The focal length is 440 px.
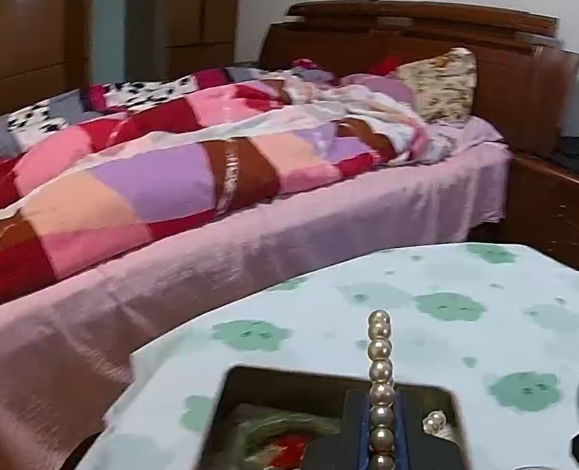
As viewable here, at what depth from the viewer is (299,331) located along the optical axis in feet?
1.183

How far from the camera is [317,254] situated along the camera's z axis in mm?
1022

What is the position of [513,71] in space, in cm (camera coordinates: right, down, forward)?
(87.9, -70.7, 154.6)

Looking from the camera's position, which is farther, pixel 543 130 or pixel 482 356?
pixel 543 130

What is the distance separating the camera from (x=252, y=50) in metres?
3.265

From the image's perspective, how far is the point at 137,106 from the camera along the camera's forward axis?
5.538 feet

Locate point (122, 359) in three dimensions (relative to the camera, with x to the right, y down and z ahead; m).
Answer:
(-0.320, 0.219, 0.751)

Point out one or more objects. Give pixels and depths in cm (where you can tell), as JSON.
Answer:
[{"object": "open metal tin", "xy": [259, 380], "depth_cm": 26.8}, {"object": "pearl necklace", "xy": [381, 419]}]

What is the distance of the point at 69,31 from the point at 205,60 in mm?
1156

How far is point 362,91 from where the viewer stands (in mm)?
1515

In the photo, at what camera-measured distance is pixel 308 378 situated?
10.28 inches

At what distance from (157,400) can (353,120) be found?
1224 millimetres

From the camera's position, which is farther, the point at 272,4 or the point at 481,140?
the point at 272,4

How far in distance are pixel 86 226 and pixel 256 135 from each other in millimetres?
525

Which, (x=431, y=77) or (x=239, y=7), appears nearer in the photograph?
(x=431, y=77)

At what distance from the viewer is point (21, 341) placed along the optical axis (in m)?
0.624

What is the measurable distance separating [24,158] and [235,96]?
2.186ft

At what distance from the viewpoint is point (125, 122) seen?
106.7 cm
